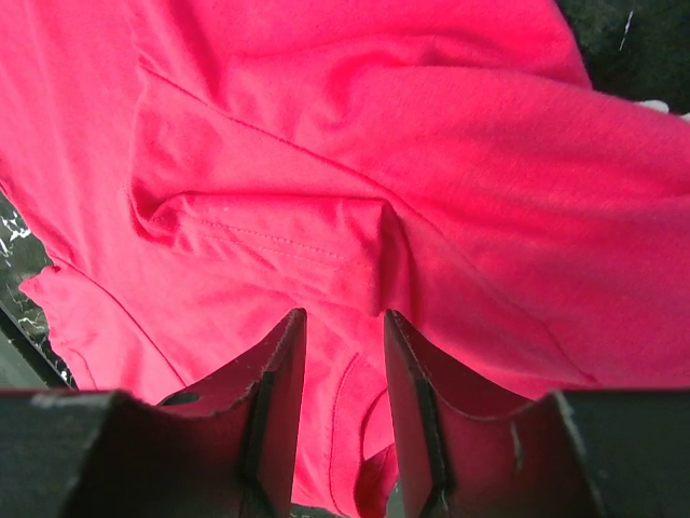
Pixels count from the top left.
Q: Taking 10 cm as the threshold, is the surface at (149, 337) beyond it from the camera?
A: Yes
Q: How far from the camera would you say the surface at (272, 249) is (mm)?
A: 175 mm
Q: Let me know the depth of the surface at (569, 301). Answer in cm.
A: 12.3 cm
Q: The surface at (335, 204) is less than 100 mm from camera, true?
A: No
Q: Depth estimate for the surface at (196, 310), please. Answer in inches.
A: 9.4 in
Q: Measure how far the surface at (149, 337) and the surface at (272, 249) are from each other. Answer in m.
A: 0.147 m
